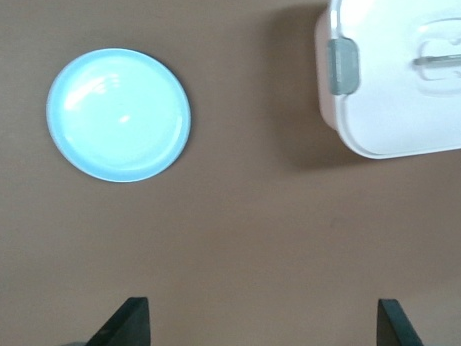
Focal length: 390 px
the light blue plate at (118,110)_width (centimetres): 18.8
